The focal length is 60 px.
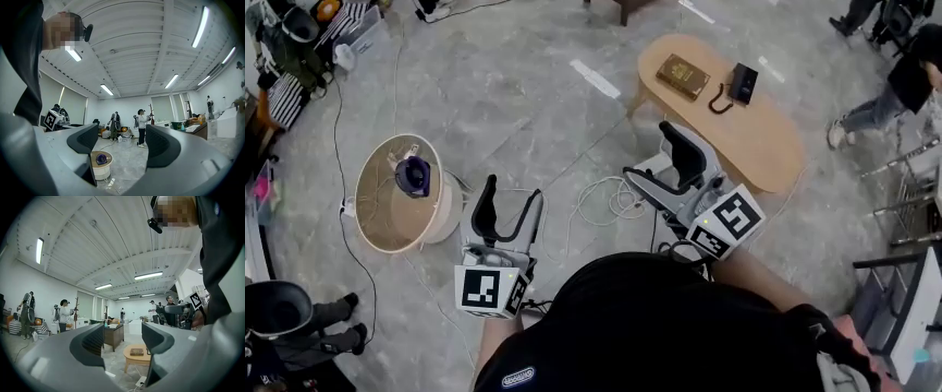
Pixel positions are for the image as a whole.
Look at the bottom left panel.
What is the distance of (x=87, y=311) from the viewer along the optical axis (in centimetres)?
368.3

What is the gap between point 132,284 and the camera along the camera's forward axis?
3.52 m

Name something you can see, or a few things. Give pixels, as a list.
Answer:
- table [139,360]
- book [137,351]

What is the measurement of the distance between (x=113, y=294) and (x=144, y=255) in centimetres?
443.1

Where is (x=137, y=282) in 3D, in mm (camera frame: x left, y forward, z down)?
(-832, 3418, -784)

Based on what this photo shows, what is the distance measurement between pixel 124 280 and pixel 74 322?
3.49 m

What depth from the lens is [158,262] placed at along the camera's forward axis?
182.0 cm

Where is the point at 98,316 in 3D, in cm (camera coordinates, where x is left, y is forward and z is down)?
(219.1, 456.9, 183.7)

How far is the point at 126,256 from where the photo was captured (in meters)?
1.64

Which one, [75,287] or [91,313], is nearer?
[75,287]

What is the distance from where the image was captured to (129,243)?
1.22m

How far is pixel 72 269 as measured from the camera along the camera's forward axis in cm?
181.9

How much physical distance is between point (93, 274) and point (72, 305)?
7.523ft

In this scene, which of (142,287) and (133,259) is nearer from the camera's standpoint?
(133,259)

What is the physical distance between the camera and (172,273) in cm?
240.2

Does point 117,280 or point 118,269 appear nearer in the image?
point 118,269

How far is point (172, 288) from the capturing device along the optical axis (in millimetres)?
3705

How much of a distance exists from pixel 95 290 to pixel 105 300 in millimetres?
1673
